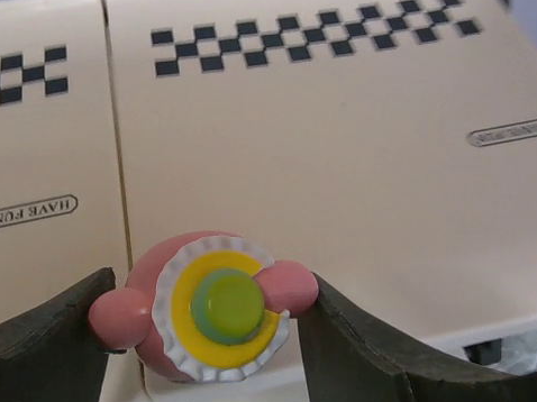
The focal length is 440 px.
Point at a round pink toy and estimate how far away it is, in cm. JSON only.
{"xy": [224, 307], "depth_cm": 9.9}
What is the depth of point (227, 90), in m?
0.229
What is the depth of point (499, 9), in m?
0.254
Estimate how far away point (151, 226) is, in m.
0.191
